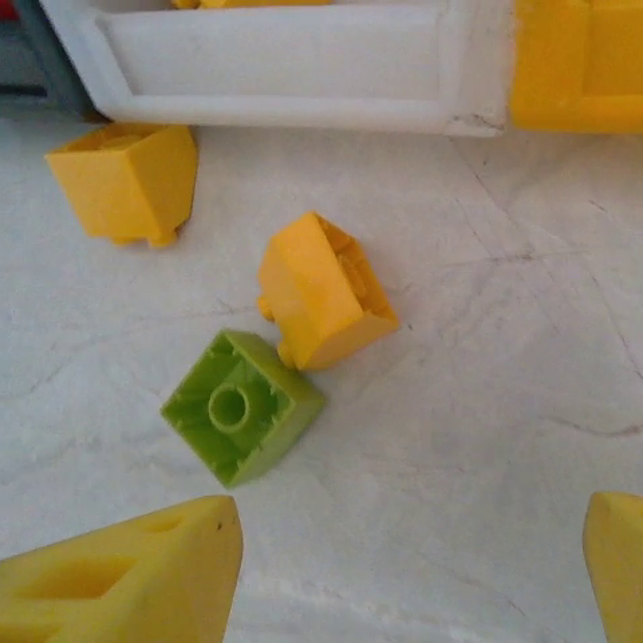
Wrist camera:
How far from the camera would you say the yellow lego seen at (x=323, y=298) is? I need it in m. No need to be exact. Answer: Approximately 0.13 m.
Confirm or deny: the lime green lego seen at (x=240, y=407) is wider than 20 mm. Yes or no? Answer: yes
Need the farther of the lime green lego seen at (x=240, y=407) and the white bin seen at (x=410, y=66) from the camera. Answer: It's the lime green lego.
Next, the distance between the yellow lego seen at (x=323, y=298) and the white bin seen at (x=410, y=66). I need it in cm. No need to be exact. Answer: About 6 cm apart.
